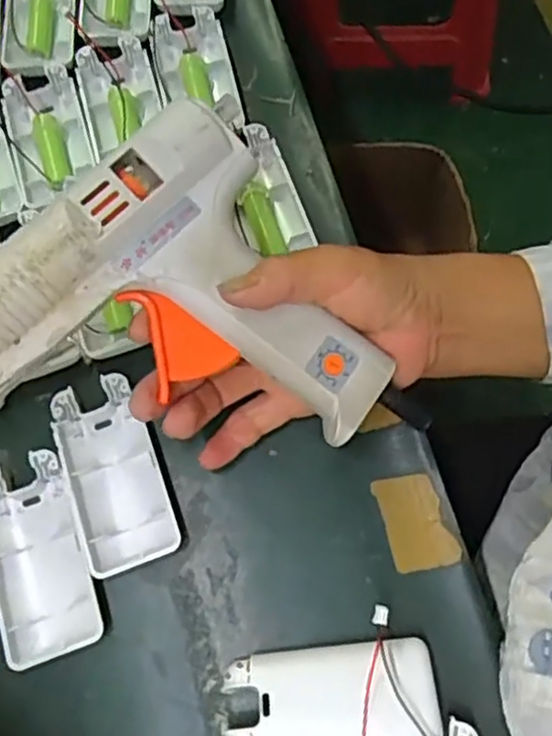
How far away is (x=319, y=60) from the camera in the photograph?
111.1cm

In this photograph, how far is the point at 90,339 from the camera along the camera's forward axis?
377 millimetres

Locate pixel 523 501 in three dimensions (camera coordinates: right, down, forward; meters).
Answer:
(0.146, 0.078, 0.420)

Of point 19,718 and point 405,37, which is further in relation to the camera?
point 405,37

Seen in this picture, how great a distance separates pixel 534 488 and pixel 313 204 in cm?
21.0

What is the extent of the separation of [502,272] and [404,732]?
0.21 m

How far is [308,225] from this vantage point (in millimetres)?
381

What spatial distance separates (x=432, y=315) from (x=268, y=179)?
0.13 metres

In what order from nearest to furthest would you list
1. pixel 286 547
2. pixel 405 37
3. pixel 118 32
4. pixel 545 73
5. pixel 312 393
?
pixel 312 393 → pixel 286 547 → pixel 118 32 → pixel 405 37 → pixel 545 73

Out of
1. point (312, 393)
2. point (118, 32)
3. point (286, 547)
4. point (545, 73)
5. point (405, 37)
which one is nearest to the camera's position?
point (312, 393)

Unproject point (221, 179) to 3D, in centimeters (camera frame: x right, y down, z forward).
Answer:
(-2.4, -8.4, 30.8)

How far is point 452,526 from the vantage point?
0.35m

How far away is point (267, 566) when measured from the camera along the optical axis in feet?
1.16

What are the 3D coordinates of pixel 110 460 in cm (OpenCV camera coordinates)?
(-8.5, 4.7, 36.7)

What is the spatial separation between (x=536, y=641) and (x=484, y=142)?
3.749ft

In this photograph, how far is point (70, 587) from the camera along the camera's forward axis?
1.164 ft

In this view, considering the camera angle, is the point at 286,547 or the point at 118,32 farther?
the point at 118,32

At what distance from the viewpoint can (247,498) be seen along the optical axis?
361mm

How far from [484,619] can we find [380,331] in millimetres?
146

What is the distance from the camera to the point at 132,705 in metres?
0.34

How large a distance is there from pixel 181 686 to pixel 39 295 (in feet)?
0.64

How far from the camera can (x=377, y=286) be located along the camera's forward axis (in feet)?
1.04

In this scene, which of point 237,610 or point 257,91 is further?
point 257,91
